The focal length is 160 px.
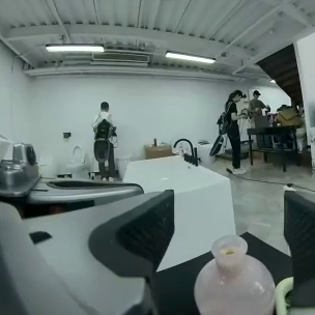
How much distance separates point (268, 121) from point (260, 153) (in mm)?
958

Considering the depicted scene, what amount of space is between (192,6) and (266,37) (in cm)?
202.6

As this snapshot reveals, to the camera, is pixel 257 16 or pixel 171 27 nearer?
pixel 257 16

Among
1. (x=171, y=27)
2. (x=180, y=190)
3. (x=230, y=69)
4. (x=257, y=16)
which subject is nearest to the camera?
(x=180, y=190)

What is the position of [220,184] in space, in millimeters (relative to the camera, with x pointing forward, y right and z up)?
(1122, 444, -219)

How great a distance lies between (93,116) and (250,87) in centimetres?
512.3

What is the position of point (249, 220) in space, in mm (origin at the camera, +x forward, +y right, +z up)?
(1467, 889, -717)

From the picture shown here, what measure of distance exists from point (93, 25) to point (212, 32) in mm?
2443

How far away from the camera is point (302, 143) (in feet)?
7.567

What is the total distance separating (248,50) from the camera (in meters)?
2.924

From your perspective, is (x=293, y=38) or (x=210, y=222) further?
(x=293, y=38)

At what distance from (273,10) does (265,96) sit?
3.668 m

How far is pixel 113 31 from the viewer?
260.4 cm

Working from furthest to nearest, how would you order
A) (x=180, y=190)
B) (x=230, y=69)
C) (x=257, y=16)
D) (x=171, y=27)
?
(x=230, y=69), (x=171, y=27), (x=257, y=16), (x=180, y=190)

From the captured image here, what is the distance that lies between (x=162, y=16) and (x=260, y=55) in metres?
2.553

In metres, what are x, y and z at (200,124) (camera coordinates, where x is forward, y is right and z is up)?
(4.839, 1.320, 1.021)

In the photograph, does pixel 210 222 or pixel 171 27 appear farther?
pixel 171 27

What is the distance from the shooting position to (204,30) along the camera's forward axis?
250.4 cm

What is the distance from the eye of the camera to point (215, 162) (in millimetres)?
4438

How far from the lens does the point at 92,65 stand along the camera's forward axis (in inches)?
150.80

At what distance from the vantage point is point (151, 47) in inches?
134.00

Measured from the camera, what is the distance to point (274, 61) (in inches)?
111.47

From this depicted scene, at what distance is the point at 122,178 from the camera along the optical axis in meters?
4.034
